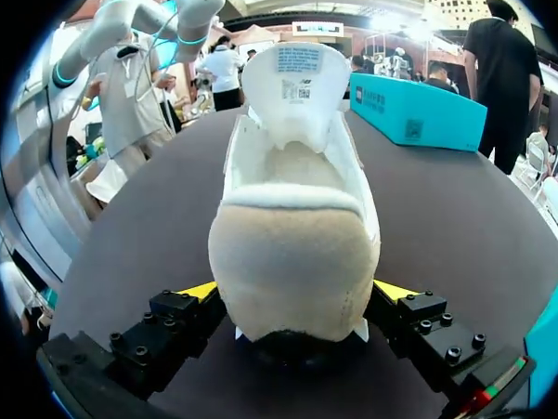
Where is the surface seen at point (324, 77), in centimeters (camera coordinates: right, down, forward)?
(3.1, -9.9, 12.0)

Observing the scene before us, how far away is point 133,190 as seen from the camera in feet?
1.100

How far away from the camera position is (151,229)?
0.753 feet

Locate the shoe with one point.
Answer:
(293, 234)

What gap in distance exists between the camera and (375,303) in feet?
0.280

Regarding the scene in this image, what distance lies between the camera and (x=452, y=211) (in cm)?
18.1

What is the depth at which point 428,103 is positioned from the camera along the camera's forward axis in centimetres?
26.4

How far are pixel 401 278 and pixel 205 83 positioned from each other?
422.8 centimetres

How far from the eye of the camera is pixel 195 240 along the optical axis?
206 millimetres

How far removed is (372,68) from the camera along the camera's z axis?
3582mm

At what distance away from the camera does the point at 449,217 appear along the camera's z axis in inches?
6.88

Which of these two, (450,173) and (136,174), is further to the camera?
(136,174)

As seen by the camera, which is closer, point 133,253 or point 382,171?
point 133,253

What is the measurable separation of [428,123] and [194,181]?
47.4 cm

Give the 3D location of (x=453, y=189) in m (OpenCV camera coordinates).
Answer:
(0.271, -0.034, 0.214)

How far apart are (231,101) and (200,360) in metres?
2.709

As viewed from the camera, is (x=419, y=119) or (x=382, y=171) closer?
(x=382, y=171)

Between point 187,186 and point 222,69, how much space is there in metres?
2.453
